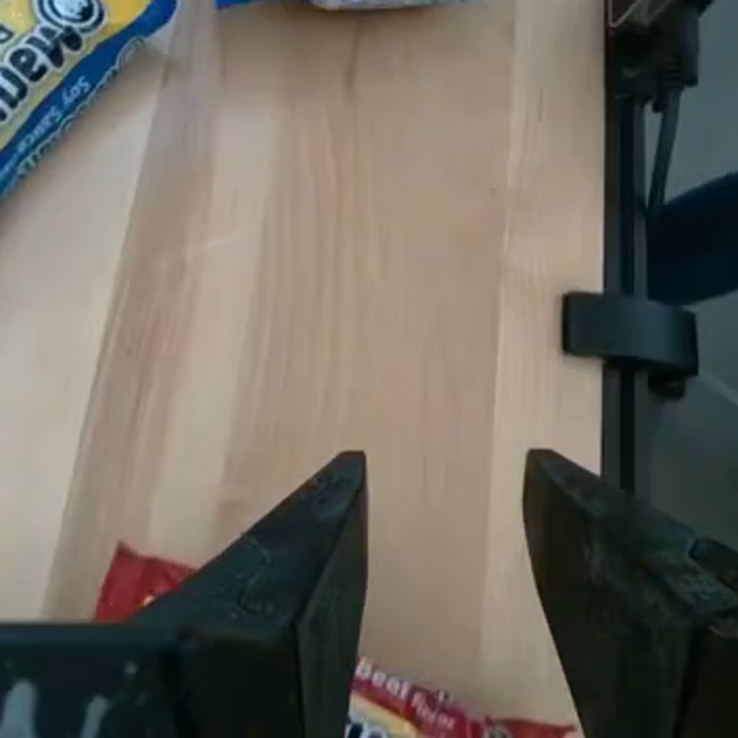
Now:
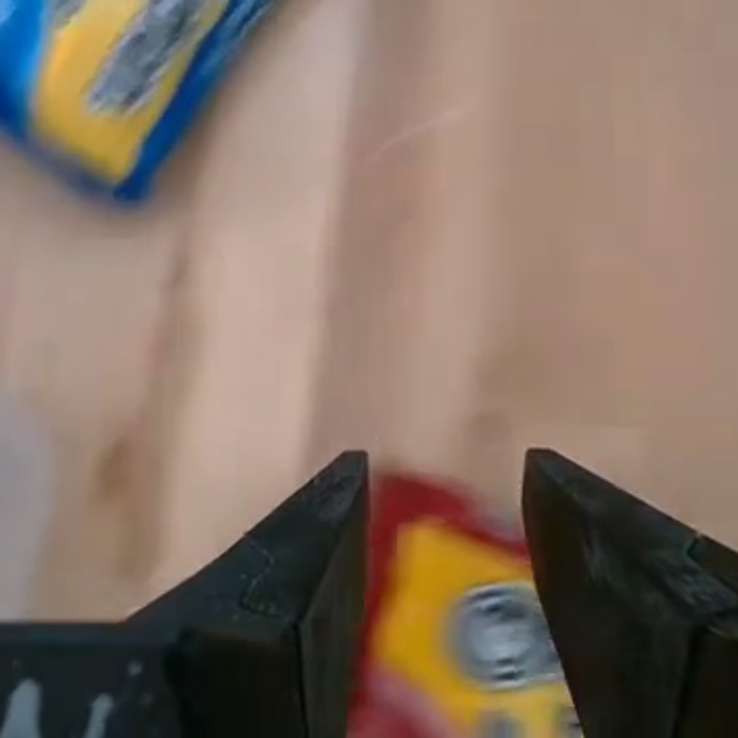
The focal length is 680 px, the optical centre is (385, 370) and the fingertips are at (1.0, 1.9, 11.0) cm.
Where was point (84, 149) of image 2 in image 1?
out of view
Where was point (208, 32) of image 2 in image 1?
[0, 149]
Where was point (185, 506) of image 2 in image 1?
out of view
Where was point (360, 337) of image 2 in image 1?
[125, 430]
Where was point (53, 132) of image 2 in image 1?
out of view
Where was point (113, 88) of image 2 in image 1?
out of view
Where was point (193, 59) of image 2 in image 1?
out of view
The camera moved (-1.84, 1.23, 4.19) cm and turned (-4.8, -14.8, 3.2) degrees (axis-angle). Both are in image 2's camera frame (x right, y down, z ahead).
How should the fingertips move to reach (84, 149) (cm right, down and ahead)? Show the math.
Match in image 1: out of view, so can't triangulate
Depth by eye ≈ 18.8 cm
Right of the camera = (x - centre x) · depth / focal length = (84 - 385) · 18.8 / 680 = -8.3 cm
Down from the camera = (y - centre y) · depth / focal length = (149 - 370) · 18.8 / 680 = -6.1 cm
Offset = (right, down, depth) - fingertips = (-8.3, -6.1, 18.8) - (1.0, 1.9, 11.0) = (-9.3, -8.0, 7.8) cm
Would closing now pinch that exact spot? no
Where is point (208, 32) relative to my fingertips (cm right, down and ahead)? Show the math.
Match in image 1: (0, 149)
Lens distortion: small
Without the rotation = (0, 149) rotated by (4.8, 14.8, -3.2) degrees = (187, 127)
Shift in y = 127 - 32 = 95 px
Pixels from centre = 127 - 370 = -243 px
Depth = (focal length · move down - pixels from centre · move ahead) / shift = (680 · 1.23 - (-243) · 4.19) / 95 = (836.4 - (-1018.17)) / 95 = 1854.57 / 95 = 19.5 cm
Right of the camera = (x - centre x) · depth / focal length = (208 - 385) · 19.5 / 680 = -5.1 cm
Down from the camera = (y - centre y) · depth / focal length = (32 - 370) · 19.5 / 680 = -9.7 cm
Offset = (right, down, depth) - fingertips = (-5.1, -9.7, 19.5) - (1.0, 1.9, 11.0) = (-6.1, -11.6, 8.5) cm
Would closing now pinch that exact spot? no
